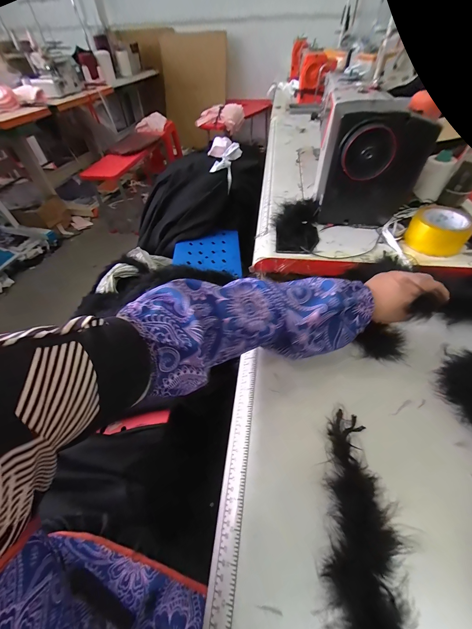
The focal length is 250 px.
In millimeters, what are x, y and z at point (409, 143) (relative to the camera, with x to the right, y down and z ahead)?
(318, -314, 452)

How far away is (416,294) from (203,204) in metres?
0.94

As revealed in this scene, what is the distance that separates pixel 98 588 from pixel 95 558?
0.109ft

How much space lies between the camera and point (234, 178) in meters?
1.08

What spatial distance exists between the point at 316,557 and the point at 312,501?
0.04 m

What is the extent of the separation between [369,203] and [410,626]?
624 mm

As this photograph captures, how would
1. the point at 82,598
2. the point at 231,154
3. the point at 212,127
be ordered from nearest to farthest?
the point at 82,598
the point at 231,154
the point at 212,127

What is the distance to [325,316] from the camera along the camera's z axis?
0.953 feet

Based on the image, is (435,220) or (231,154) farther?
(231,154)

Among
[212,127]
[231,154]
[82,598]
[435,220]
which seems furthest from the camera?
[212,127]

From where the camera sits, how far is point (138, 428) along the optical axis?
1.952 ft

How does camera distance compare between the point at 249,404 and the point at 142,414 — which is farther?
the point at 142,414

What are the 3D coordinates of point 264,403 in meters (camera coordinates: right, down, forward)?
(0.038, 0.120, 0.331)

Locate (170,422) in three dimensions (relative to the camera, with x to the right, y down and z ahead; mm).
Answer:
(-162, 266, 605)

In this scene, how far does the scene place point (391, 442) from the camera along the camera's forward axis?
0.963 feet

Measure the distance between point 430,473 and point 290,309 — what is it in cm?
23.6

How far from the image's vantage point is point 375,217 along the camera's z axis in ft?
1.86

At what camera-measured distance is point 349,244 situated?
54.4 centimetres

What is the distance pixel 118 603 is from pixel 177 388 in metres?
0.31

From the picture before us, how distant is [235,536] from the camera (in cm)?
25.0

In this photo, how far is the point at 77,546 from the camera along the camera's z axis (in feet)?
1.11

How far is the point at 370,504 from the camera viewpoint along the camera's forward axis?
25.4cm

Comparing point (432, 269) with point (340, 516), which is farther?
point (432, 269)
